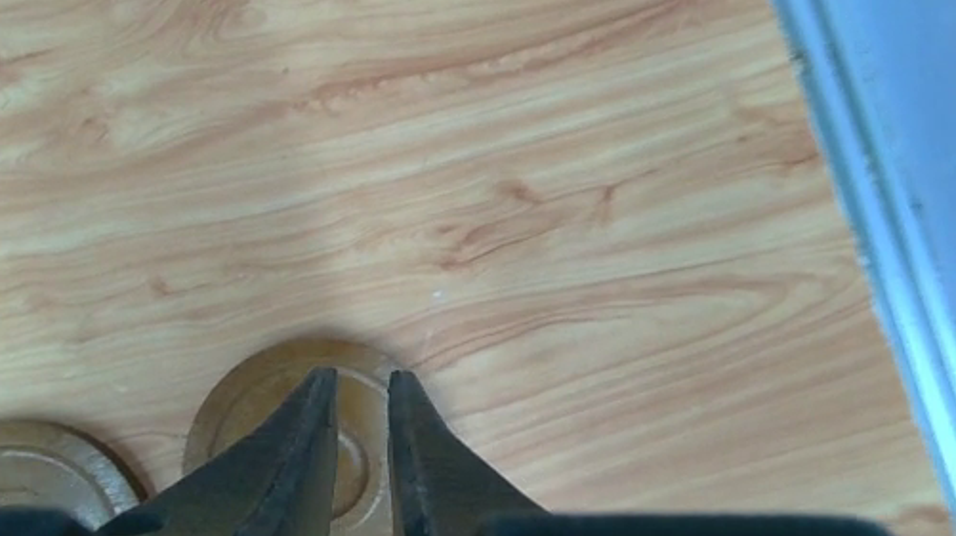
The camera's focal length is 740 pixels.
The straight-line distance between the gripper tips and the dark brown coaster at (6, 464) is 9 in.
